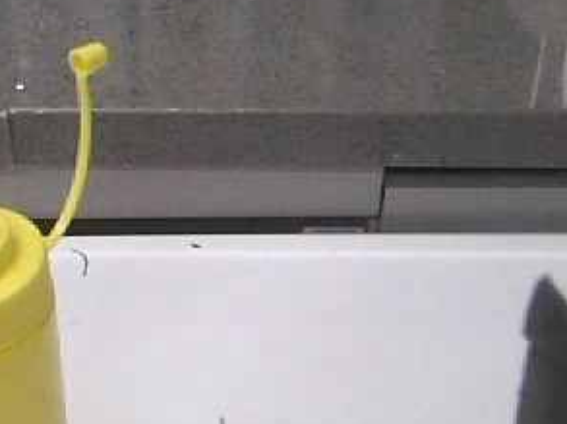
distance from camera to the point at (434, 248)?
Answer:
0.611 m
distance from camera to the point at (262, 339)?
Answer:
0.537 m
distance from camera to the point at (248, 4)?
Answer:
0.674 m
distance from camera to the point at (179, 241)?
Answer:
0.602 m
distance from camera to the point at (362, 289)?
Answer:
0.577 m
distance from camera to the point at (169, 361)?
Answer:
0.518 m
